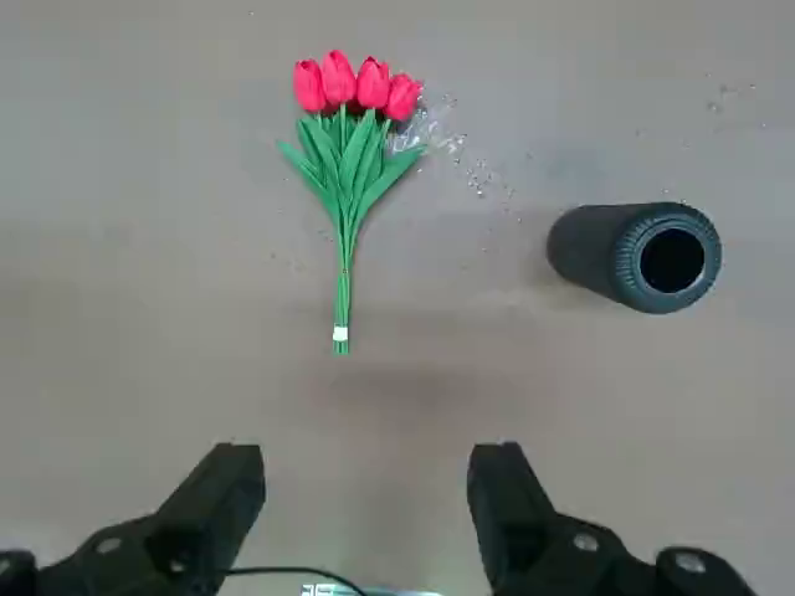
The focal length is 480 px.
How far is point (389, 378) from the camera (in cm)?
61.1
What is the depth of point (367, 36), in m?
0.536
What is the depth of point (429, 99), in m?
0.549
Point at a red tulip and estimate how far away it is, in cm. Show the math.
Location: (307, 86)
Opposite edges: (303, 60), (312, 111)
Size in the image = sqrt((312 - 303)**2 + (111 - 60)**2) = 52 px
True size ~ 5.1 cm
Depth = focal length * true size / size in the image = 480 * 5.1 / 52 = 47.1 cm
